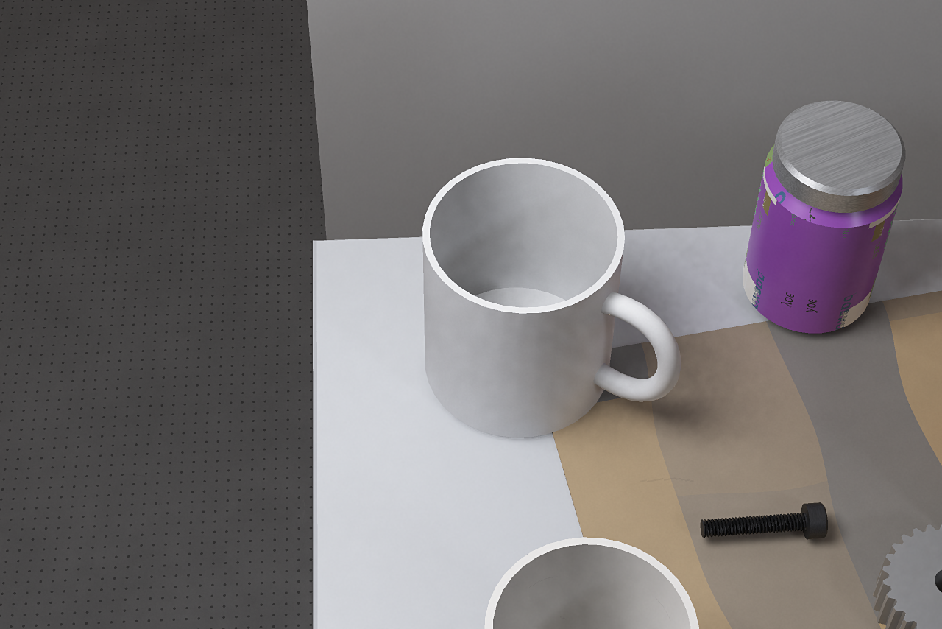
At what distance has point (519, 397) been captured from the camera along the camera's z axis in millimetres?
783

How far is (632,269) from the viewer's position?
2.848 ft

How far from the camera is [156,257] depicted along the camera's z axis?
1726mm

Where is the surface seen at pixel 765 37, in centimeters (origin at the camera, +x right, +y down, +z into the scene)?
(19.1, -17.9, 118.0)

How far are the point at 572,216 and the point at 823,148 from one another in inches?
4.42

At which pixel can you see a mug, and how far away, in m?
(530, 261), 0.838 m

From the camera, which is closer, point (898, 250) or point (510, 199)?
point (510, 199)

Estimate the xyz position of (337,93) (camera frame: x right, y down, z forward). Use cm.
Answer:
(-8.8, -14.6, 120.0)

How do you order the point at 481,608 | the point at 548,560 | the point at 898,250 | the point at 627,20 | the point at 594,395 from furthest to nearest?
the point at 627,20 → the point at 898,250 → the point at 594,395 → the point at 481,608 → the point at 548,560

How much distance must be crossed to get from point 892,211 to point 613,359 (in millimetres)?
142

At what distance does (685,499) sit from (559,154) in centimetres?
50.8

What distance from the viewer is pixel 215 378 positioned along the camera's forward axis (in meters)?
1.64

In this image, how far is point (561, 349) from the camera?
76.1cm

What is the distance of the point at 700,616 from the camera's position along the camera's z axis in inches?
29.69

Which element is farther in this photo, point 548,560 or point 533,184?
point 533,184

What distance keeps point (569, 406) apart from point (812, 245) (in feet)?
0.41

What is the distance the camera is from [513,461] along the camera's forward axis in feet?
2.63

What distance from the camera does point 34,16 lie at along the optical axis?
192.3 centimetres
